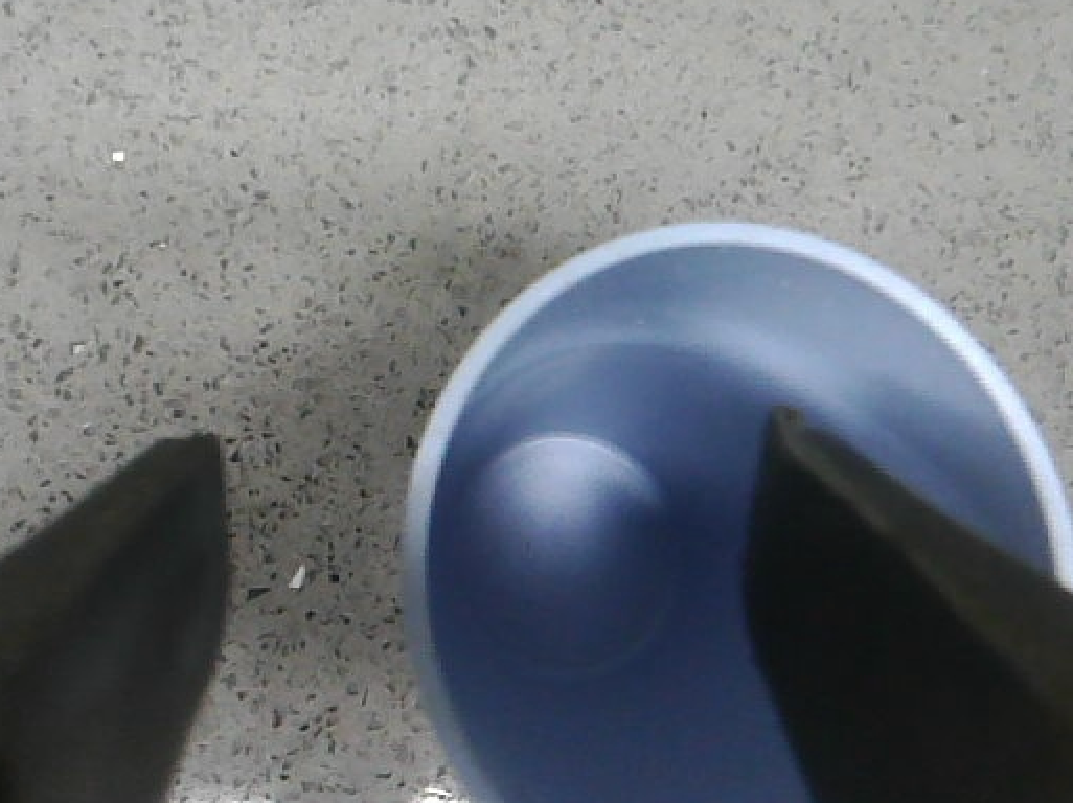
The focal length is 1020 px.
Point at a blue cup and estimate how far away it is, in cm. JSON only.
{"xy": [586, 463], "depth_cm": 22.0}
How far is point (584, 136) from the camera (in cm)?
24.1
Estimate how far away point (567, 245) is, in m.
0.23
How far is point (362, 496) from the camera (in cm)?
21.2
